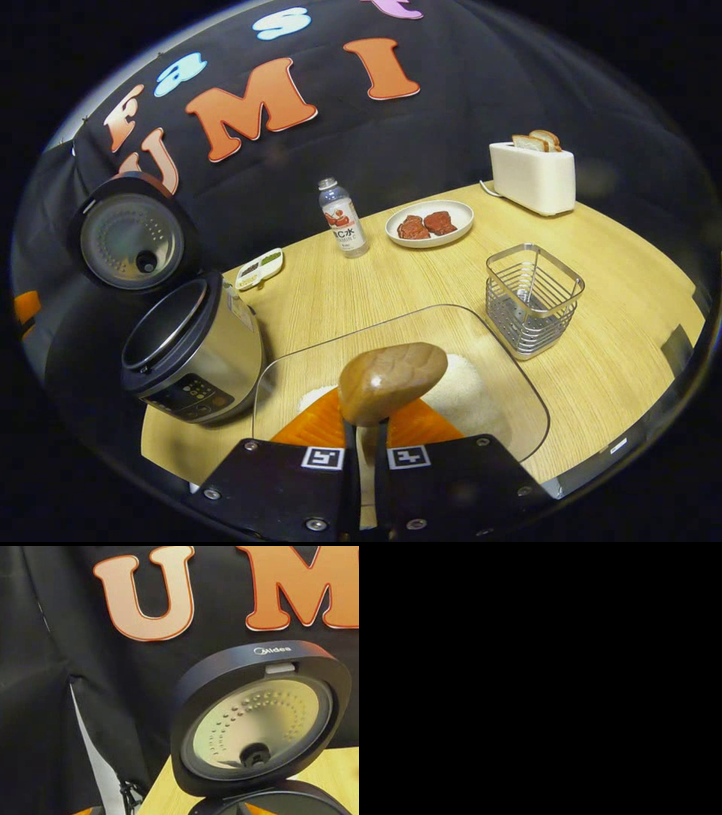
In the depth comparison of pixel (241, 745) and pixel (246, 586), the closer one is pixel (241, 745).
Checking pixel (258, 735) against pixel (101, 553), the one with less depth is pixel (258, 735).
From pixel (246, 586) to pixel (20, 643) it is 728 mm.
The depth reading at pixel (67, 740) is 1029 mm.
